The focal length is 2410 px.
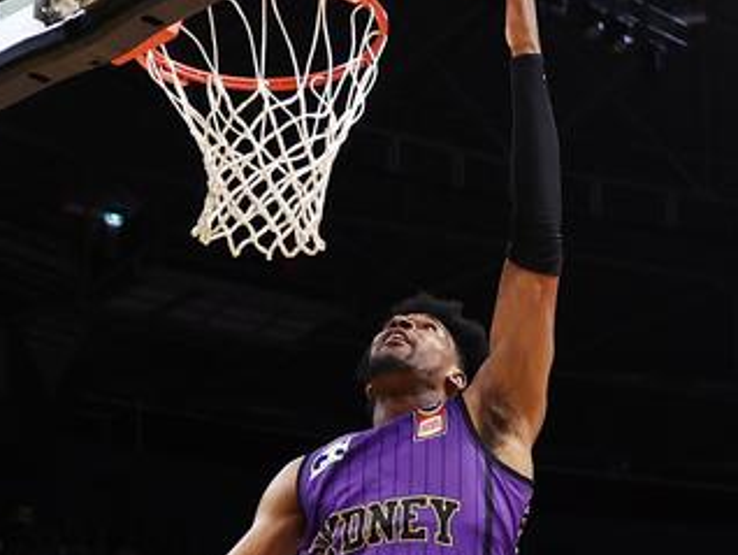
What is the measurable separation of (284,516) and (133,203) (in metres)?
18.4

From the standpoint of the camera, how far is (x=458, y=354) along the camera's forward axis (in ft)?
16.5

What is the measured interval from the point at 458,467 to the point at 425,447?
0.09 metres

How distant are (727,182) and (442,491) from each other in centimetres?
2034

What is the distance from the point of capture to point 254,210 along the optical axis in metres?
10.0

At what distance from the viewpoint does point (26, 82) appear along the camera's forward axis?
250 inches

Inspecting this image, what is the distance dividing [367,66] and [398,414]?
20.0 feet

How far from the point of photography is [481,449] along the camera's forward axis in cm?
474

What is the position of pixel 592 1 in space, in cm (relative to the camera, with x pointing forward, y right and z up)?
(1936, 179, 220)

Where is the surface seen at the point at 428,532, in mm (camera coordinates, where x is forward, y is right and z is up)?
(4621, 114, -491)

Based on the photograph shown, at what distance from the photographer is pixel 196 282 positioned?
2416 centimetres

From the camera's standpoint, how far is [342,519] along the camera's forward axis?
4749 millimetres

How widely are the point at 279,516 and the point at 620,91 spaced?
62.6 ft

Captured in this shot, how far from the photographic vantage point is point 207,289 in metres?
24.3

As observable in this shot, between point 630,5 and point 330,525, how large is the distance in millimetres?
15191

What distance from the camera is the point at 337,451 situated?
4.88 meters

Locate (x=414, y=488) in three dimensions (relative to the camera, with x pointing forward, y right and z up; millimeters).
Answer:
(4679, 88, -411)

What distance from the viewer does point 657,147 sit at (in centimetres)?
2275
